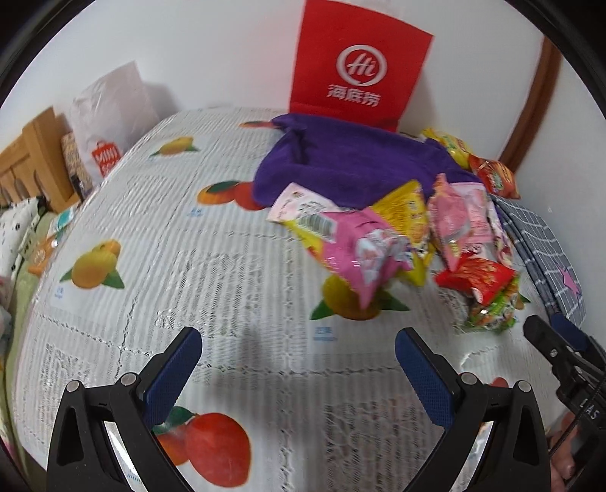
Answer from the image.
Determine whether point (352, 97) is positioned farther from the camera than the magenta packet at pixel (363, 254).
Yes.
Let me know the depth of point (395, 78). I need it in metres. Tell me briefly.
The distance from the camera to point (395, 78) is 0.294 m.
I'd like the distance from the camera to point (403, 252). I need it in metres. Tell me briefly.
Measured from the camera, point (403, 252) is 0.154 m away.
